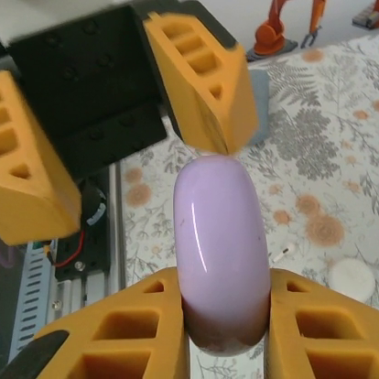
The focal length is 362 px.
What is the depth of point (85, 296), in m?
0.449
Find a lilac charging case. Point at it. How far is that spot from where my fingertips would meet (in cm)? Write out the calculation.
Where the fingertips would meet: at (227, 290), depth ≈ 9.4 cm
Lilac charging case: at (217, 243), depth ≈ 7.3 cm
Ahead = object depth - fingertip depth = 7.3 - 9.4 = -2.1 cm
Right of the fingertips ≈ -0.2 cm
Down from the fingertips ≈ -1.7 cm
Distance = √(ahead² + right² + down²) = √((-2.1)² + (-0.2)² + (-1.7)²) = 2.7 cm
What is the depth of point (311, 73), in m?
0.651
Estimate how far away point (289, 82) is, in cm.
64.5
